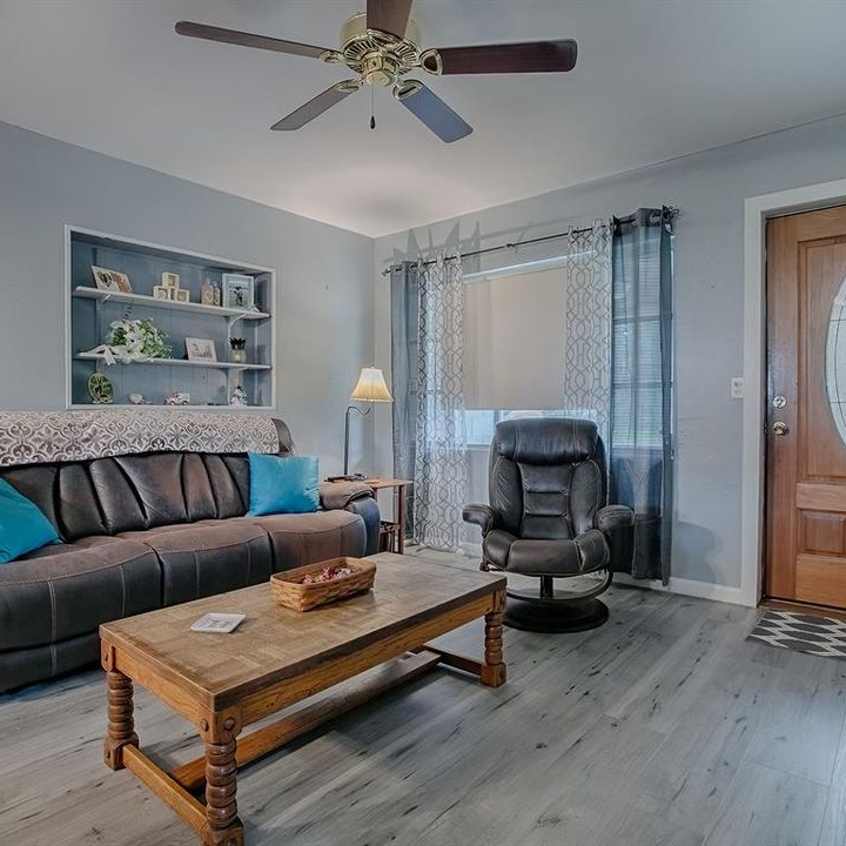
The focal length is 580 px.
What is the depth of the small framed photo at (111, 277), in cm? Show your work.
Endpoints: (93, 277), (131, 285)
Actual size ≈ 24.1 cm
Apparent size = √((131 - 93)² + (285 - 277)²) = 39 px
Depth = focal length · actual size / apparent size = 580 · 24.1 / 39 = 358.4 cm
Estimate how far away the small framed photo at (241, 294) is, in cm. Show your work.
Endpoints: (239, 273), (240, 310)
Actual size ≈ 26.6 cm
Apparent size = √((240 - 239)² + (310 - 273)²) = 37 px
Depth = focal length · actual size / apparent size = 580 · 26.6 / 37 = 417.0 cm
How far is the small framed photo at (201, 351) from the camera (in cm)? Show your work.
Endpoints: (185, 349), (216, 350)
Actual size ≈ 21.3 cm
Apparent size = √((216 - 185)² + (350 - 349)²) = 31 px
Depth = focal length · actual size / apparent size = 580 · 21.3 / 31 = 398.5 cm
